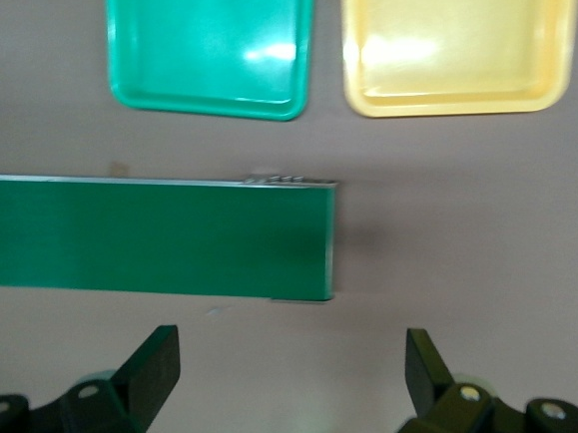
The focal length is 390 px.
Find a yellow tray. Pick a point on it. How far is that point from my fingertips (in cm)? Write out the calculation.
Where the fingertips would meet: pixel (296, 337), depth ≈ 16.4 cm
Yellow tray: pixel (458, 31), depth ≈ 47.8 cm
Forward = object depth - fingertip depth = 47.8 - 16.4 = 31.4 cm
Right of the fingertips ≈ 18.1 cm
Down from the fingertips ≈ -26.6 cm
Distance = sqrt(forward^2 + right^2 + down^2) = sqrt(31.4^2 + 18.1^2 + (-26.6)^2) = 45.0 cm
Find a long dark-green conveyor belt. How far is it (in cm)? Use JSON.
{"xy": [165, 235], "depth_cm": 49.0}
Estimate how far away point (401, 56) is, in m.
0.49
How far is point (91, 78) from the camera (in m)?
0.52
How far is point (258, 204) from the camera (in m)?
0.47
